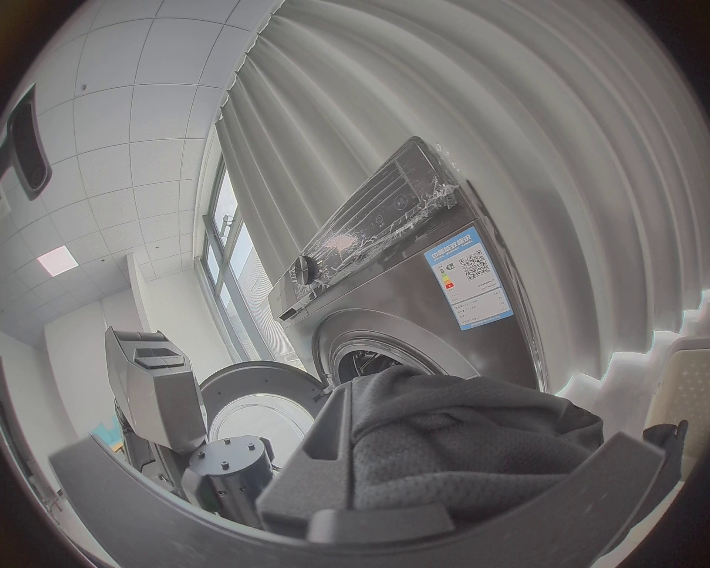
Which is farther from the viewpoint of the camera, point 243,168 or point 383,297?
point 243,168

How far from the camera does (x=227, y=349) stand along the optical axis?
10.478ft

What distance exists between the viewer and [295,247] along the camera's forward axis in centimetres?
104.6

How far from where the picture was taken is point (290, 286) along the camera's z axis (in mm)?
448

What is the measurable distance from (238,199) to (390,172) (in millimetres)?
1498

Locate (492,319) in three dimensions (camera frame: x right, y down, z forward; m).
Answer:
(0.160, 0.042, 0.193)

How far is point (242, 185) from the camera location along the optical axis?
1.225 m

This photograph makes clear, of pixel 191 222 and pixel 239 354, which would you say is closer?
pixel 191 222

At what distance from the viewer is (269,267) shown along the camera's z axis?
1.241m

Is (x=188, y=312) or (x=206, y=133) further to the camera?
(x=188, y=312)

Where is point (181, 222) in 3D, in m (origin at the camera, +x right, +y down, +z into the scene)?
(-2.675, -0.952, 2.248)

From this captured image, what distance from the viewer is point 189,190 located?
1.907m

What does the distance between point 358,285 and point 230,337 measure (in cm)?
398.4

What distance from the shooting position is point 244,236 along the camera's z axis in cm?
202.6

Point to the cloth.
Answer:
[474,437]

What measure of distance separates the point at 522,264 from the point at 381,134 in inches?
26.08

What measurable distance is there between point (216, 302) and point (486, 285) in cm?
430.4

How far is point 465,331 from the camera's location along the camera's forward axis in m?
0.220
